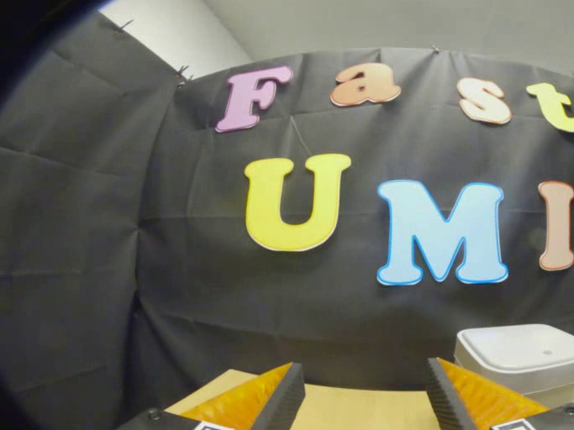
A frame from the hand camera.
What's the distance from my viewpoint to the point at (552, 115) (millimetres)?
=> 654 millimetres
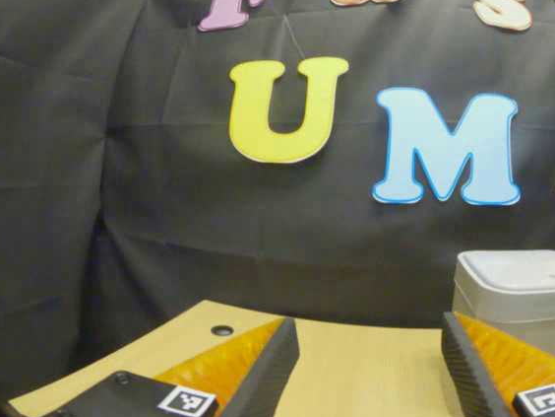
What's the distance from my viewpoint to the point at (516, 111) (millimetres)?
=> 636 millimetres
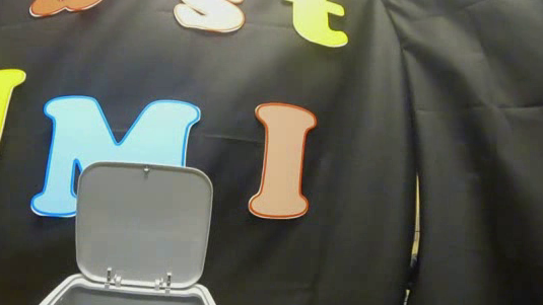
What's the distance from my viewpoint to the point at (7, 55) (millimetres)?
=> 584 millimetres
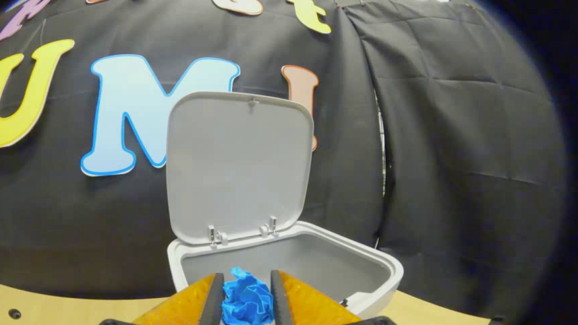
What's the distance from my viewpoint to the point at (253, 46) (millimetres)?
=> 654 millimetres
